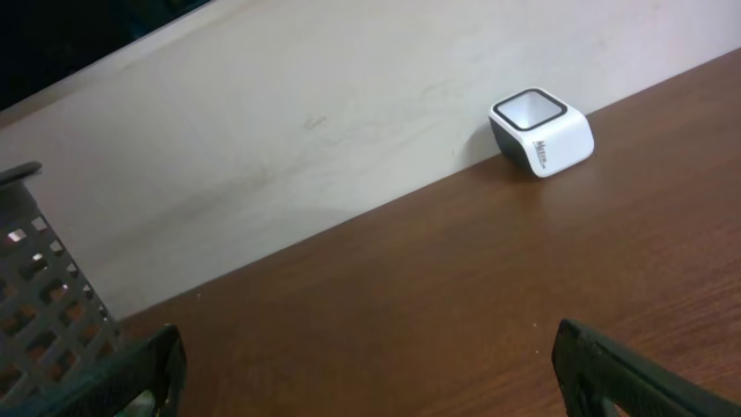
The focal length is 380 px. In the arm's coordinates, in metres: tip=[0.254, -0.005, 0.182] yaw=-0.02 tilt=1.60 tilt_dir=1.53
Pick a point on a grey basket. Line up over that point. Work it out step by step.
Grey basket: at (60, 335)
Spot straight below the gripper: below the picture
Offset right in the picture ≈ -0.269 m
Offset up in the picture ≈ 0.146 m
Picture right, in the arm's axes = (cos(yaw), sin(yaw)) = (cos(-0.02), sin(-0.02)) = (1.000, -0.020)
Picture up, in the arm's axes = (-sin(yaw), cos(yaw)) = (0.020, 1.000)
Move = offset right × picture right + offset up × picture up = -0.269 × (1.000, -0.020) + 0.146 × (0.020, 1.000) = (-0.266, 0.151) m
New position = tip + move = (0.254, -0.005) + (-0.266, 0.151) = (-0.012, 0.146) m
Length of the move = √((-0.266)² + 0.151²) = 0.306 m
Lined up before moving (within 0.02 m)? 0.306 ≥ 0.02, so no
